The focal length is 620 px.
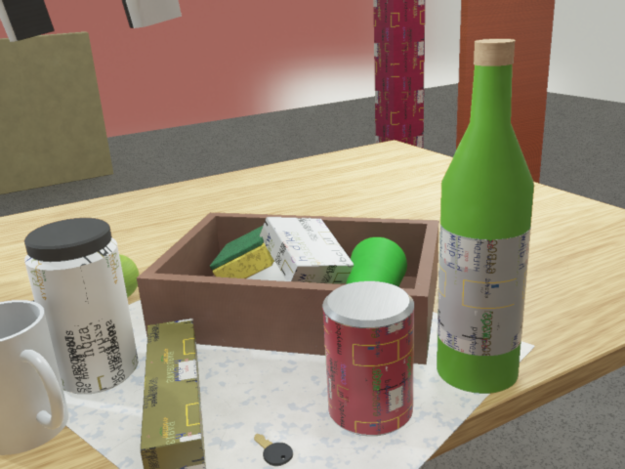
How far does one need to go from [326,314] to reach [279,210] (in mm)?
567

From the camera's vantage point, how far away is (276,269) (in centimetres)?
72.2

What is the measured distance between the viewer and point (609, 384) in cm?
165.1

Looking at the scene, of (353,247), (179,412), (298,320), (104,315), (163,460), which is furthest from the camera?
(353,247)

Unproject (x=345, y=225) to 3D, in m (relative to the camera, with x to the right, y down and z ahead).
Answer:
(0.041, -0.012, 0.774)

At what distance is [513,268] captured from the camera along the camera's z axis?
0.516 meters

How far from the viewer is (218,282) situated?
0.627 m

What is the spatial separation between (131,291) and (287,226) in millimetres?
217

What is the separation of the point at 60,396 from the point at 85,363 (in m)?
0.083

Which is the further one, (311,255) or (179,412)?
(311,255)

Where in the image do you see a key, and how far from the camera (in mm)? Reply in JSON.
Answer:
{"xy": [274, 450], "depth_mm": 500}

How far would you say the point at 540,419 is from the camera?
5.039ft

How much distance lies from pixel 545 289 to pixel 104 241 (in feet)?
1.641

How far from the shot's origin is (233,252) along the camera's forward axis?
696 millimetres

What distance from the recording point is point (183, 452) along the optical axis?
1.539 feet

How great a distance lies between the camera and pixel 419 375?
58.9 cm

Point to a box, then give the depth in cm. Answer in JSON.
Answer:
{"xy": [172, 400], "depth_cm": 51.4}

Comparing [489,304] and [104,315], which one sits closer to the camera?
[489,304]

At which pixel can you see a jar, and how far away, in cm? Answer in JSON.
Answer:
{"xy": [83, 302], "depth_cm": 55.0}

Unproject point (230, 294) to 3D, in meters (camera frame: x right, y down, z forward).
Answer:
(-0.082, 0.061, 0.628)
